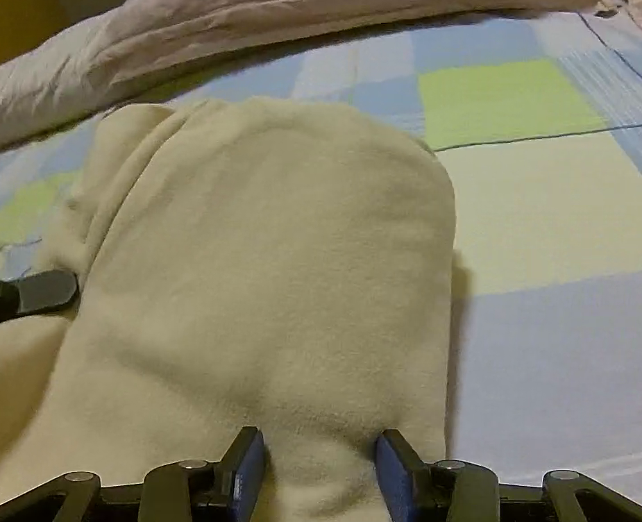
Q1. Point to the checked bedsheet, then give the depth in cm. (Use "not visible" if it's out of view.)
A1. column 626, row 228, 24.1 centimetres

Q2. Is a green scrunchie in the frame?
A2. no

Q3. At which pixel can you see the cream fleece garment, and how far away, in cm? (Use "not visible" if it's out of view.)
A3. column 259, row 282, 15.0 centimetres

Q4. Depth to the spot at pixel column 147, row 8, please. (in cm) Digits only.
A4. 65.6

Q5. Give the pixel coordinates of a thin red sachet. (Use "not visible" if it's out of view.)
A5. not visible

